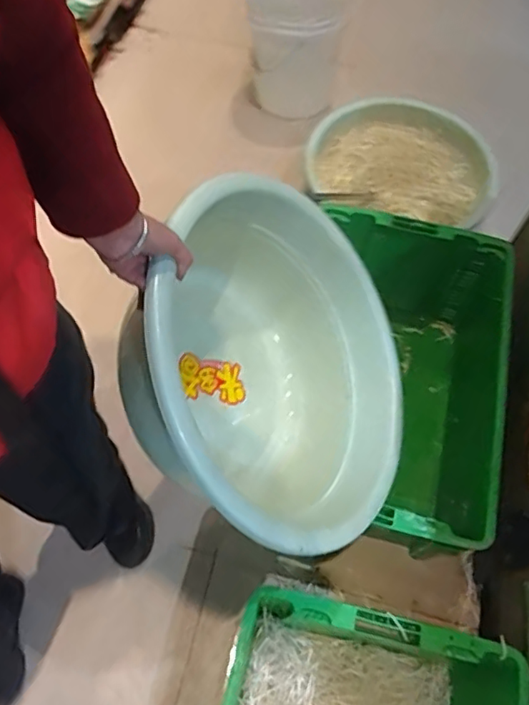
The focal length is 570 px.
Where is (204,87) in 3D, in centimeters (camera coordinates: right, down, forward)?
(-21.0, -93.2, 198.9)

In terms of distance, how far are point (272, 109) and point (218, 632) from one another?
5.172ft

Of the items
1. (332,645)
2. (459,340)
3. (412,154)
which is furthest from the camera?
(412,154)

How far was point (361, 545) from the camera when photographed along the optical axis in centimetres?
127.9

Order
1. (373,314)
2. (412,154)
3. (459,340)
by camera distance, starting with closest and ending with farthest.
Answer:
(373,314) < (459,340) < (412,154)

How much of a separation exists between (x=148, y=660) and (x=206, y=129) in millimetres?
1601

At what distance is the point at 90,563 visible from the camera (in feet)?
3.926

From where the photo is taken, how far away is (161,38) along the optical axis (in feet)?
6.712

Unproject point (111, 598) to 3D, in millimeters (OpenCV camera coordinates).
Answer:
(-314, 505, 1162)

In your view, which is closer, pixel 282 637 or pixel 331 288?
pixel 331 288

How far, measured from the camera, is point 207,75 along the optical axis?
2.010 metres

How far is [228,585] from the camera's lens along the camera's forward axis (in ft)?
3.881

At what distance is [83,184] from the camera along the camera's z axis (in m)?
0.492

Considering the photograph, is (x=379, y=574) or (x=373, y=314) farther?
(x=379, y=574)

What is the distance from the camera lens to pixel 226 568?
3.935ft

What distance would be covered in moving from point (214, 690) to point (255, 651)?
0.411 feet

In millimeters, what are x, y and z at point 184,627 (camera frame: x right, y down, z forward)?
(-162, 554, 1140)

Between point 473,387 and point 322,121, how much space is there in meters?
0.851

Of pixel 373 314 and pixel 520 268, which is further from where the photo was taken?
pixel 520 268

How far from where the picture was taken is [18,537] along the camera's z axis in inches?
47.99

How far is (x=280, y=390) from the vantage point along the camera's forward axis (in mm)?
943

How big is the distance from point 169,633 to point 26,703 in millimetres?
301

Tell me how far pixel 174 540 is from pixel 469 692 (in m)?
0.644
